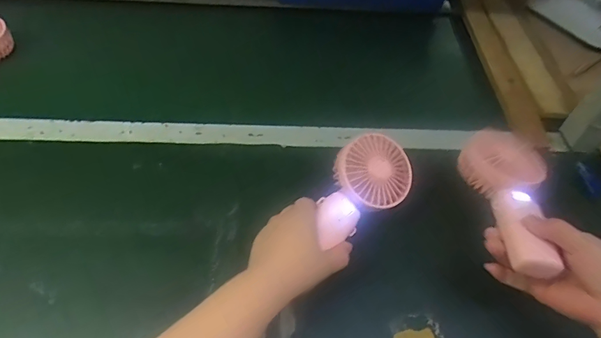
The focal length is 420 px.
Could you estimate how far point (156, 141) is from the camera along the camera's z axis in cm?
58.3

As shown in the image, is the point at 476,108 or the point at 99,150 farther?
the point at 476,108

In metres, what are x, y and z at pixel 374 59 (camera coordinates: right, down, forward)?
(0.160, -0.236, 0.897)

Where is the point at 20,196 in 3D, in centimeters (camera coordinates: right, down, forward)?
(-34.5, 3.4, 51.3)

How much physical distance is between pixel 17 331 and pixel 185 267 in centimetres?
17.0

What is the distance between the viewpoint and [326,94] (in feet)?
3.236

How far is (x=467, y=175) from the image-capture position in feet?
1.569

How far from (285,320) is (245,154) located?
0.228 meters

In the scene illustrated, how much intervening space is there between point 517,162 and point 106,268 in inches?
18.35

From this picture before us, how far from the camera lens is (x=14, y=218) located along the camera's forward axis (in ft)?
1.624

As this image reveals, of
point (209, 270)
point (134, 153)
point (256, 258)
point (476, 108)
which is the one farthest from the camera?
point (476, 108)

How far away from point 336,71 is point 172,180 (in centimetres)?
52.5

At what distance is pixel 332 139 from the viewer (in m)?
0.611

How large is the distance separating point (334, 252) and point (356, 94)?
60.2 cm

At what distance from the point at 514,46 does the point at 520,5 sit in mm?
92

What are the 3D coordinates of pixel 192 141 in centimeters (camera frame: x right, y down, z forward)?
(-15.1, -3.9, 58.6)

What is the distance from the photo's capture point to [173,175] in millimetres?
548

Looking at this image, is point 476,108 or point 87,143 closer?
point 87,143

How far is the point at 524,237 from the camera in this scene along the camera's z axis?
1.284ft

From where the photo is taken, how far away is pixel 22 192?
517mm

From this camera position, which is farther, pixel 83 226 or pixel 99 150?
pixel 99 150

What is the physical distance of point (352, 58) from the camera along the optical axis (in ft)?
3.003

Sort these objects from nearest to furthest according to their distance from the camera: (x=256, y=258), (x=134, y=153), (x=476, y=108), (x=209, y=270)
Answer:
(x=256, y=258) → (x=209, y=270) → (x=134, y=153) → (x=476, y=108)
